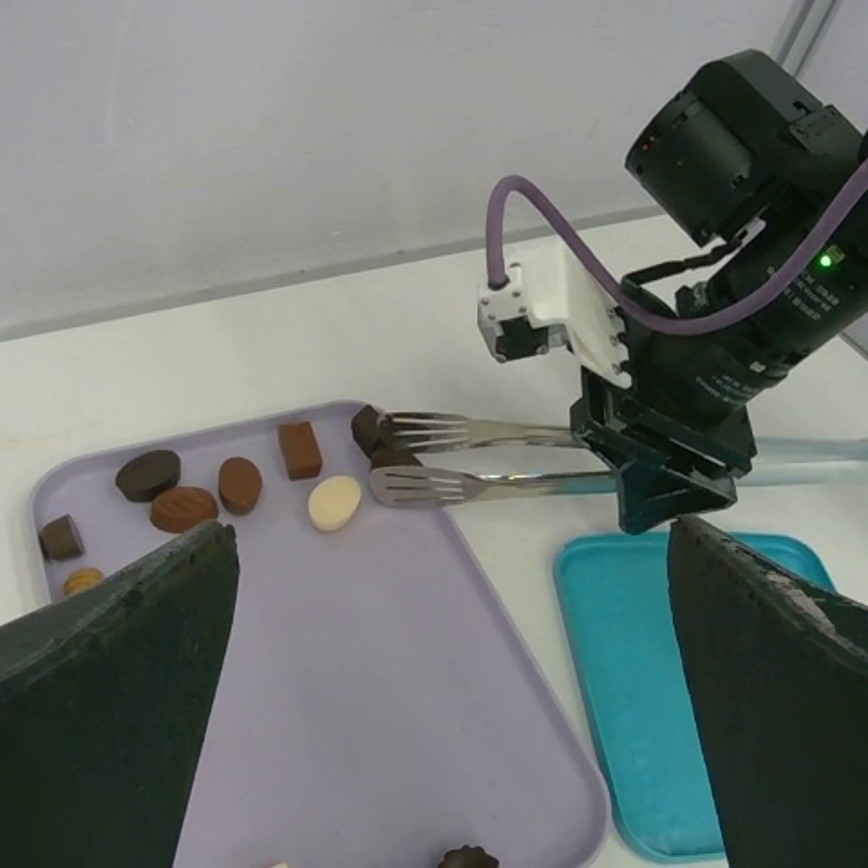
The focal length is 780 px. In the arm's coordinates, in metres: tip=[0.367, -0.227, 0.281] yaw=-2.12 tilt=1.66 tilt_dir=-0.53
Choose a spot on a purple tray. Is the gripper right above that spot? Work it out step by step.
Purple tray: at (393, 745)
Spot straight below the gripper: below the picture
Gap right in the picture ≈ 0.017 m
Gap up in the picture ≈ 0.068 m
Picture right, in the arm's axes = (cos(yaw), sin(yaw)) = (cos(-2.12), sin(-2.12)) = (-0.522, -0.853)
Picture up, in the arm's axes = (-sin(yaw), cos(yaw)) = (0.853, -0.522)
Move = gap right × picture right + gap up × picture up = 0.017 × (-0.522, -0.853) + 0.068 × (0.853, -0.522) = (0.049, -0.050) m
New position = tip + move = (0.367, -0.227) + (0.049, -0.050) = (0.416, -0.277) m
Distance to move = √(0.049² + (-0.050)²) = 0.070 m
Lined up (within 0.02 m)? 0.070 ≥ 0.02, so no
